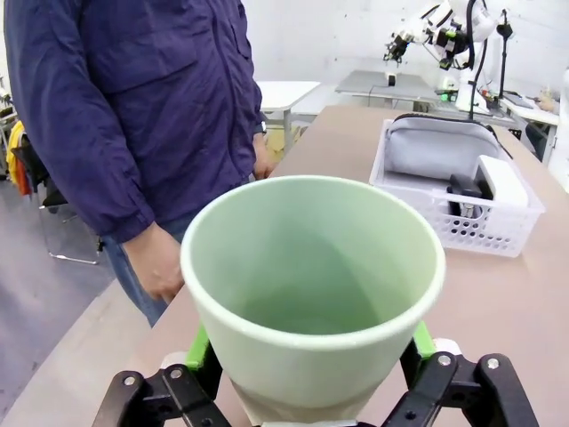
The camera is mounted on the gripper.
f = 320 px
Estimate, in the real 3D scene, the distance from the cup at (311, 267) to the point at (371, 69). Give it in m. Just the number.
3.514

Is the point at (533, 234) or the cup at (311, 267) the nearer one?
cup at (311, 267)

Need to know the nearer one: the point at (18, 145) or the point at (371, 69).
point at (18, 145)

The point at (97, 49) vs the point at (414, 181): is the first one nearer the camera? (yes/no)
Yes.

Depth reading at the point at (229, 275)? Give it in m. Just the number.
0.120

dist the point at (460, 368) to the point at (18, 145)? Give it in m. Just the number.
2.704

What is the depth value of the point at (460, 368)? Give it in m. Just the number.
0.089

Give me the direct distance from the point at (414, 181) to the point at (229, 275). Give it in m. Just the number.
0.463

